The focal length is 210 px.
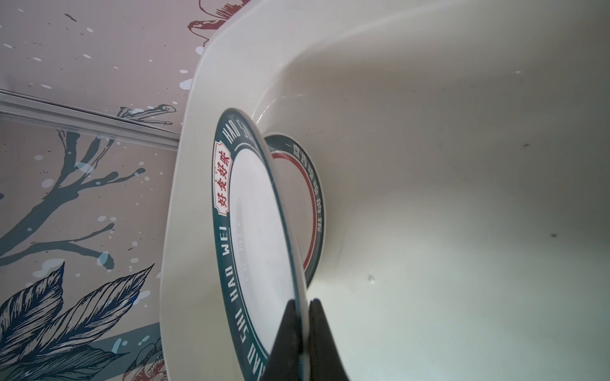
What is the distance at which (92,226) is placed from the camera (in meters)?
0.49

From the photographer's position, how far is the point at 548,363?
0.311 feet

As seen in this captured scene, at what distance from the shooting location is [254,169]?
6.25 inches

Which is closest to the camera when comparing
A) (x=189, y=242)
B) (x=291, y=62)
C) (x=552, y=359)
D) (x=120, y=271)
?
(x=552, y=359)

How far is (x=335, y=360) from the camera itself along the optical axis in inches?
2.46

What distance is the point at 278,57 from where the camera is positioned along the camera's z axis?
0.640 ft

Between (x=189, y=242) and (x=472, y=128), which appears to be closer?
(x=472, y=128)

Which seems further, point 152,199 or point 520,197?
point 152,199

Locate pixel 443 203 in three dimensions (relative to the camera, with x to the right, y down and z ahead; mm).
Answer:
(83, 9, 128)

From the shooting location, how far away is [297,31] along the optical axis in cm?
15.6

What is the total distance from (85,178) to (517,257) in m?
0.72

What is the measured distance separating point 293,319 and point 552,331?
0.12 metres

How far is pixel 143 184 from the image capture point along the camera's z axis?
565mm

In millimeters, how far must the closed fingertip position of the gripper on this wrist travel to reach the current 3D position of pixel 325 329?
22

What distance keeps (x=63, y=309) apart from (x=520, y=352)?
0.72 m

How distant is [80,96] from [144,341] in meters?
0.55

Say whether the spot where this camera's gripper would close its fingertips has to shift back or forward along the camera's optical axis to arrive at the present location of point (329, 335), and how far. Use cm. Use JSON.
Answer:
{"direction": "back", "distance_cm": 2.2}

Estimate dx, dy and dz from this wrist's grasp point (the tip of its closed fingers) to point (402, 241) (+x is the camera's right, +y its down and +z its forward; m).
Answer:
(0.067, -0.016, 0.049)

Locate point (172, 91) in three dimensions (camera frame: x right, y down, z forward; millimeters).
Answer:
(-255, -174, 417)

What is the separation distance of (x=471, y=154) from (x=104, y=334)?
741 millimetres

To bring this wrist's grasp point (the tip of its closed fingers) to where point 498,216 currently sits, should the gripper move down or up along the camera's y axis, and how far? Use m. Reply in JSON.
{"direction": "up", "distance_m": 0.036}

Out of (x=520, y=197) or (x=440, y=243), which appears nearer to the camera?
(x=520, y=197)

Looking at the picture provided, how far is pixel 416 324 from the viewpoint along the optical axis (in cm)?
13.4

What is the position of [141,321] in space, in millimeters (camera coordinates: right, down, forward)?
(-407, 316, 536)

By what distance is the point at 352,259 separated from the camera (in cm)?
17.2

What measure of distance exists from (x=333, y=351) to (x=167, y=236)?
0.892 ft

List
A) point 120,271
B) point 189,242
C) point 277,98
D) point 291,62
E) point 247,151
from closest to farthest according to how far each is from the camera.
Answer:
point 247,151
point 291,62
point 277,98
point 189,242
point 120,271
